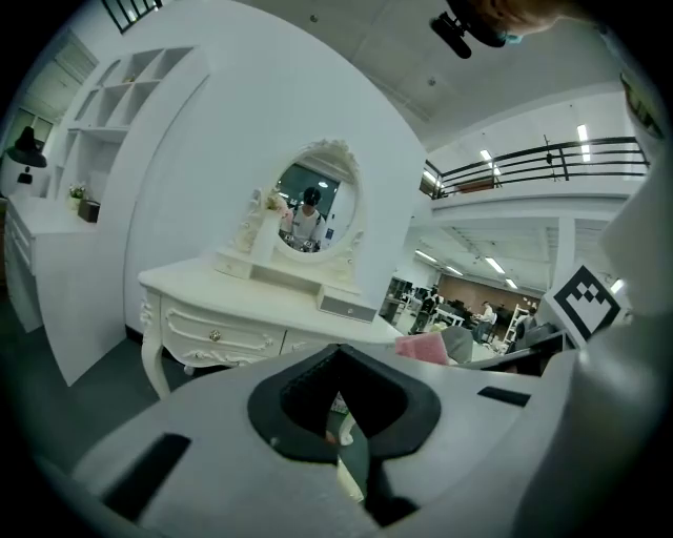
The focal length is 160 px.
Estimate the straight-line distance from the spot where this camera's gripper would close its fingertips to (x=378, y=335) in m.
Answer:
0.50

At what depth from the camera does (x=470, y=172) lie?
2.43 m

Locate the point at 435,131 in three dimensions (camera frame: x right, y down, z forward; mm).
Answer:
(2554, -3431, 2900)

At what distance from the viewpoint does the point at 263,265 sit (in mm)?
664

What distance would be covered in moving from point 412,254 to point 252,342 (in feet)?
15.35

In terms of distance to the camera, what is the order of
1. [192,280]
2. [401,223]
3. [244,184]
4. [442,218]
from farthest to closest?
[442,218], [401,223], [244,184], [192,280]

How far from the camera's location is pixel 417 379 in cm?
6.0

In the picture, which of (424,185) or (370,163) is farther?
(424,185)

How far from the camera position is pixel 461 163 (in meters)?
3.04

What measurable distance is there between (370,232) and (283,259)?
0.52m

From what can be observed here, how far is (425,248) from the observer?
15.062ft

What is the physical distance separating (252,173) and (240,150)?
0.15m

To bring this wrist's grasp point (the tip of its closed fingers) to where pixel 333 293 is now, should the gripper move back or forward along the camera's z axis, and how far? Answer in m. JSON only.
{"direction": "forward", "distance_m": 0.538}

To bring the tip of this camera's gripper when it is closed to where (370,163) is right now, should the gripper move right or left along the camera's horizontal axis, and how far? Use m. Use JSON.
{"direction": "right", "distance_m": 0.202}

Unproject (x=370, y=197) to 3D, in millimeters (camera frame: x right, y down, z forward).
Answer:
(206, -408, 879)

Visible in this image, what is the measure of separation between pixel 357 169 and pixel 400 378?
97.3cm

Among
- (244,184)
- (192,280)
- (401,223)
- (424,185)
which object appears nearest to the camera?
(192,280)

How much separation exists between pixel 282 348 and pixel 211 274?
0.39m

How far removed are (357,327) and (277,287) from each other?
0.38 m

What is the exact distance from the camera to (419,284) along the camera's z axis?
4.75 m

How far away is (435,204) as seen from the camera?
2927 mm

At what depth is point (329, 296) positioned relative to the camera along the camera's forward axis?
1.966 ft

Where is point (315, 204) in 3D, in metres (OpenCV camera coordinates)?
(-0.109, -0.341, 0.838)

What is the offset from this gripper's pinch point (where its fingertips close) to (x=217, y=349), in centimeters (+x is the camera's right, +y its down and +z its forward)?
(-36.3, 19.7, 26.6)

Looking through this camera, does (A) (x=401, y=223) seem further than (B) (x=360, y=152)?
Yes

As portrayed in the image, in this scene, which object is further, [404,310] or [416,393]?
[404,310]

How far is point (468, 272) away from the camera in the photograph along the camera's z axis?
4.66 meters
